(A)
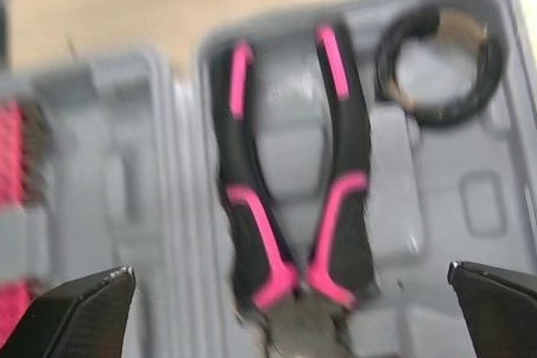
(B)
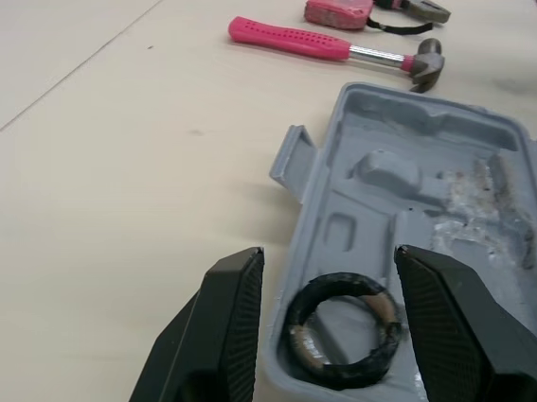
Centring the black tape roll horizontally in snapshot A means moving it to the left.
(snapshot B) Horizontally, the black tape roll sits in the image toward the right.
